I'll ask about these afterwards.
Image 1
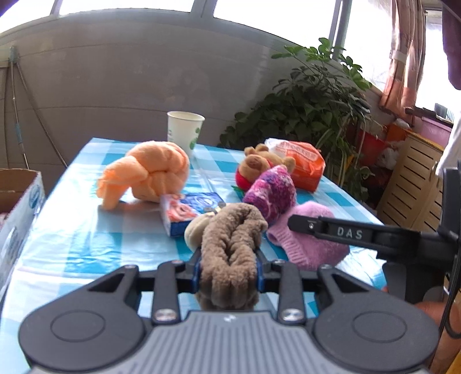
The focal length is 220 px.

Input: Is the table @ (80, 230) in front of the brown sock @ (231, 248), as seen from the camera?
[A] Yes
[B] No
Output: B
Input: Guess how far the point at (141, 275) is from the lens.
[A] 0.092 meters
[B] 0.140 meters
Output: A
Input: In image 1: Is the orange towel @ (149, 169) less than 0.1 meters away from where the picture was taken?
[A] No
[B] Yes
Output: A
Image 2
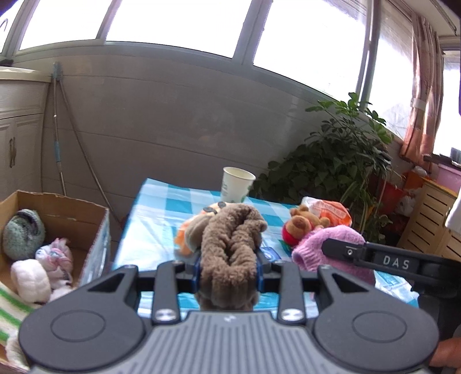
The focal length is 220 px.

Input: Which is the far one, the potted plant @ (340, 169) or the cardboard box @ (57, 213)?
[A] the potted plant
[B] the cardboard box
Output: A
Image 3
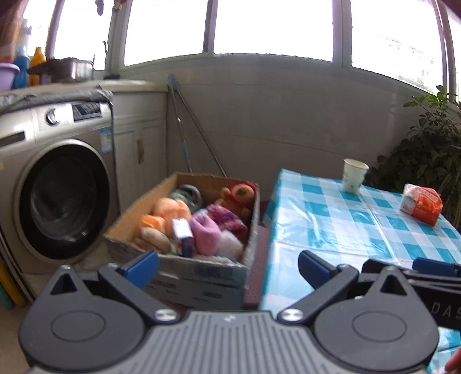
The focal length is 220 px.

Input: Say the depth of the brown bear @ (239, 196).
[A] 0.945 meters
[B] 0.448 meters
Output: B
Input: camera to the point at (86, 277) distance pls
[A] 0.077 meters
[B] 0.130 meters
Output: A
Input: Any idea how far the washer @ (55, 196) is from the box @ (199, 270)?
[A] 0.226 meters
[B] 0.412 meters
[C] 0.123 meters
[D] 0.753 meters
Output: D
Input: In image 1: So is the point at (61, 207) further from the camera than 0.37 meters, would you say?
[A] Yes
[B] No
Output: B
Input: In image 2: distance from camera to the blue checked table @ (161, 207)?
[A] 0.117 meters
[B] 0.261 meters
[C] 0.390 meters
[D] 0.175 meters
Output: C
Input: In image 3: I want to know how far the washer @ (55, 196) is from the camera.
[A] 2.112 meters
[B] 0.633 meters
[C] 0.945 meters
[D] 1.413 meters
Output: B
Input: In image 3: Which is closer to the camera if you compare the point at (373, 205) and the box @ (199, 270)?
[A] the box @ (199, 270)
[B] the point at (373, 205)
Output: A
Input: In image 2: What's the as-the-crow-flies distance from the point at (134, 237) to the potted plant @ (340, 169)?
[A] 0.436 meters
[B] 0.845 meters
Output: B
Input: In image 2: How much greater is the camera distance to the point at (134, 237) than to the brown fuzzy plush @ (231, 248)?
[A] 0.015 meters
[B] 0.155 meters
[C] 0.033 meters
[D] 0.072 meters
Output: B
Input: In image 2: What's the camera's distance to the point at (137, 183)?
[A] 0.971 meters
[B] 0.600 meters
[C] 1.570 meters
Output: A
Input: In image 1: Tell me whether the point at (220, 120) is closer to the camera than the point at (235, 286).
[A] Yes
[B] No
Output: B
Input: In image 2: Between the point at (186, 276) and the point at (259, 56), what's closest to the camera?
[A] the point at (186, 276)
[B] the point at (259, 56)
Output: A
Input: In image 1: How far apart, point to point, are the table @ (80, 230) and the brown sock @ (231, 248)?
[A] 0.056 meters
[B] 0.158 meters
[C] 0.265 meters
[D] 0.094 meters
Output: B
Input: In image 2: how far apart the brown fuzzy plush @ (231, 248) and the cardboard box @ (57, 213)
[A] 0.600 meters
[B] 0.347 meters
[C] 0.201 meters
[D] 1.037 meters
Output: B
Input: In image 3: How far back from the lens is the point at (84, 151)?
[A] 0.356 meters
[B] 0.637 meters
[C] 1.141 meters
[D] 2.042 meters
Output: B
